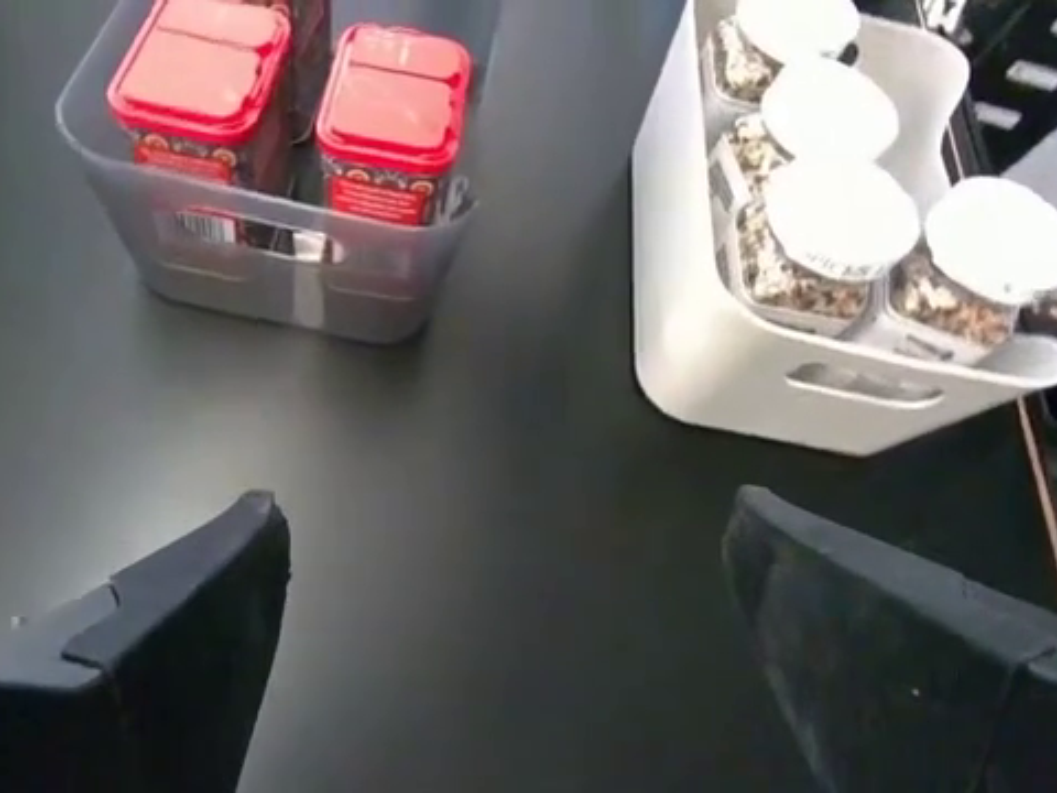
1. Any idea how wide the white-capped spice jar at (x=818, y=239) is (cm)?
about 4.6 cm
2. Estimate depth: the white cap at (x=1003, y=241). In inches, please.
about 9.0 in
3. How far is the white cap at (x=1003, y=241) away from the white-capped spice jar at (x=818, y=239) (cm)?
about 6.6 cm
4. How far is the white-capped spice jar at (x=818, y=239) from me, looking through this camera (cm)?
about 22.1 cm
